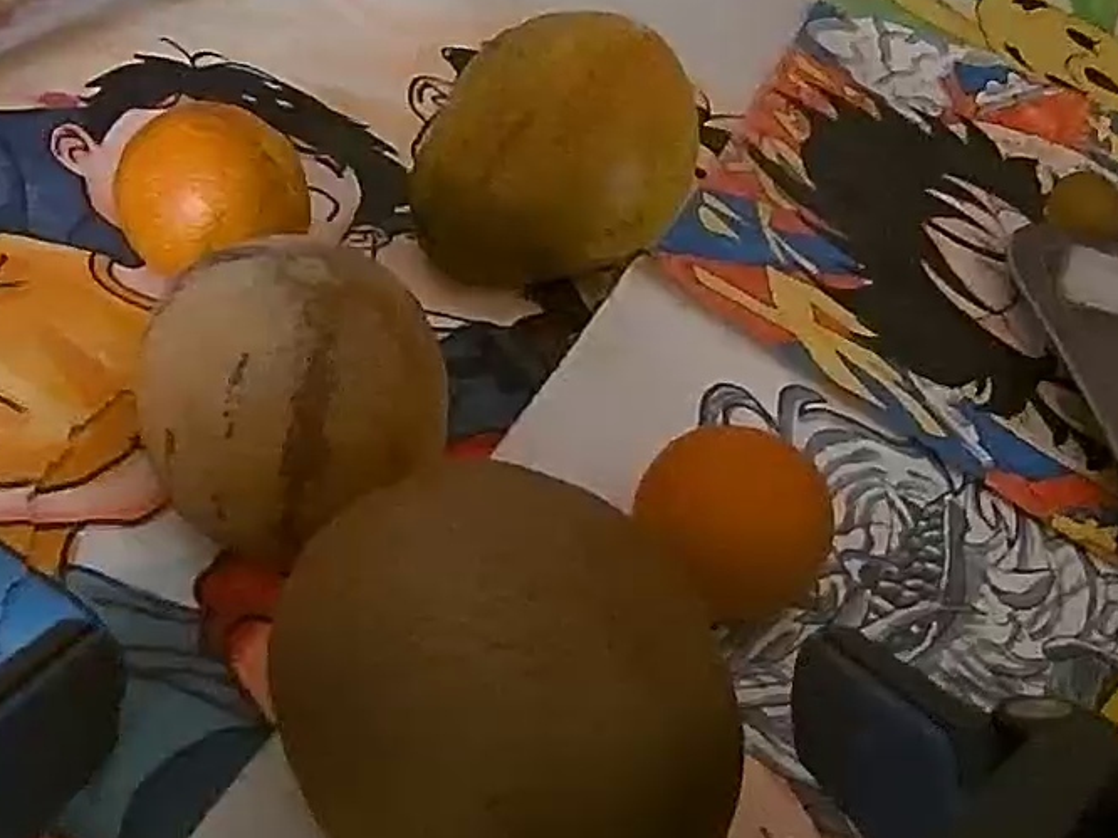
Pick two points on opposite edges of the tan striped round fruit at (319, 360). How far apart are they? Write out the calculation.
Actual span ≈ 4.6 cm
Opposite edges: (156, 475), (412, 296)
Span in the image = √((412 - 156)² + (475 - 296)²) = 312 px
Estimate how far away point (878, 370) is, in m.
0.268
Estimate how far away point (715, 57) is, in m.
0.400
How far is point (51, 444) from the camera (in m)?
0.190
